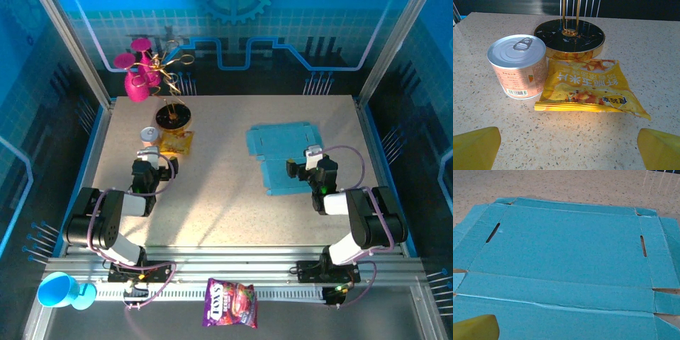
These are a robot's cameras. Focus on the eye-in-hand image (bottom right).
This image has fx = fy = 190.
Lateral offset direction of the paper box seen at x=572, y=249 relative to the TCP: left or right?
Left
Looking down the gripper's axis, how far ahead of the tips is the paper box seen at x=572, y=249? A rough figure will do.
0.14 m
